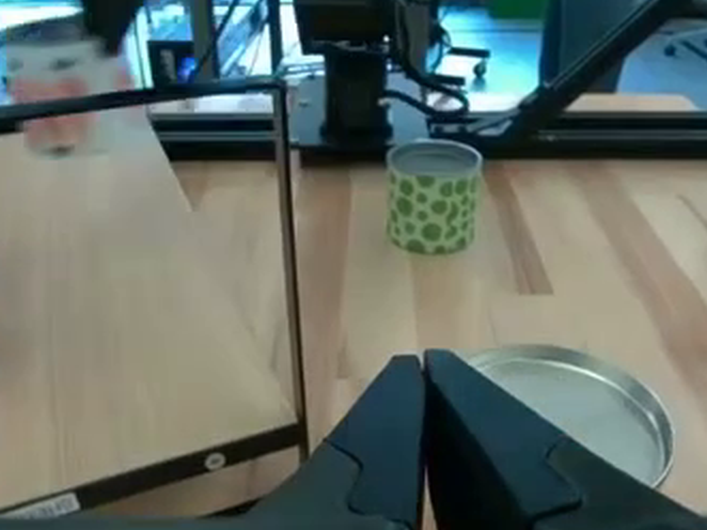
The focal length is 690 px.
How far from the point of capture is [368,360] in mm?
376

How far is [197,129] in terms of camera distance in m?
0.636

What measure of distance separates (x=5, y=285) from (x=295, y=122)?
12.77 inches

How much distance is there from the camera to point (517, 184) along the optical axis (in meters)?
0.560

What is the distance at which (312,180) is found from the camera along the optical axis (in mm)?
572

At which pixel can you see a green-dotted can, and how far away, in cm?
[436,197], 44.9 cm

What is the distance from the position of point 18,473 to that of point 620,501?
0.807 ft

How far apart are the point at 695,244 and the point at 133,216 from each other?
374 mm

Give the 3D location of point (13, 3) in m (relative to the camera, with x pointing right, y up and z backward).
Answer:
(-1.753, 1.350, -3.539)

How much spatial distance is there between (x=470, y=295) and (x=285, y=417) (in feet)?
0.606

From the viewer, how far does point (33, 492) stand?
24.4 centimetres

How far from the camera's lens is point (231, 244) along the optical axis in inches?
18.96

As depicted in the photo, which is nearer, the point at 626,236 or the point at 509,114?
the point at 626,236

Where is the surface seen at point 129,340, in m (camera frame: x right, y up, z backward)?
(-0.103, -0.035, -0.317)

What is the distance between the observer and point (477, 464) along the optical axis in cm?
7.5

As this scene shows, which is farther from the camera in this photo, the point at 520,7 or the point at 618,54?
the point at 520,7

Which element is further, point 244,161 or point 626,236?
point 244,161

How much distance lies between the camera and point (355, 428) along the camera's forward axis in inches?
3.05
